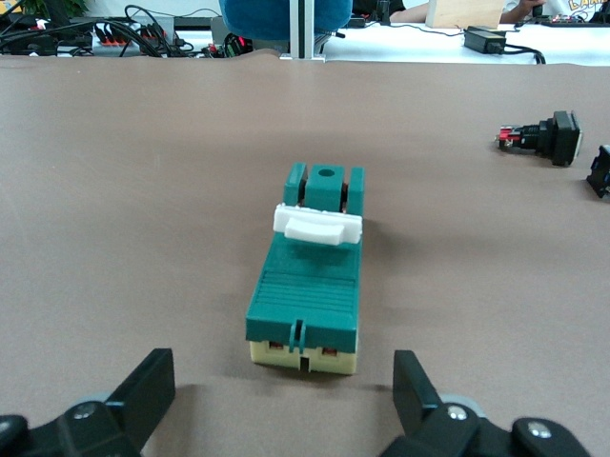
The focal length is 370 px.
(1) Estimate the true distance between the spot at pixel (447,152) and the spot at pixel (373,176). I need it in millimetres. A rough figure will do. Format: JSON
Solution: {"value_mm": 89}
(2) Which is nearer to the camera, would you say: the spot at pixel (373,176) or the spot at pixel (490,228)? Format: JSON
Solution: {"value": "spot at pixel (490,228)"}
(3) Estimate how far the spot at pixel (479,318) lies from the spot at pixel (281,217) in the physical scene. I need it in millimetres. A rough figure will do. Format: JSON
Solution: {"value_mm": 106}
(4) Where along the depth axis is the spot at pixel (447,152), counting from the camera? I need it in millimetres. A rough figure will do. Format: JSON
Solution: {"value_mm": 336}
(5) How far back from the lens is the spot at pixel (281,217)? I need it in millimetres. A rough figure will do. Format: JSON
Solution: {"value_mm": 159}
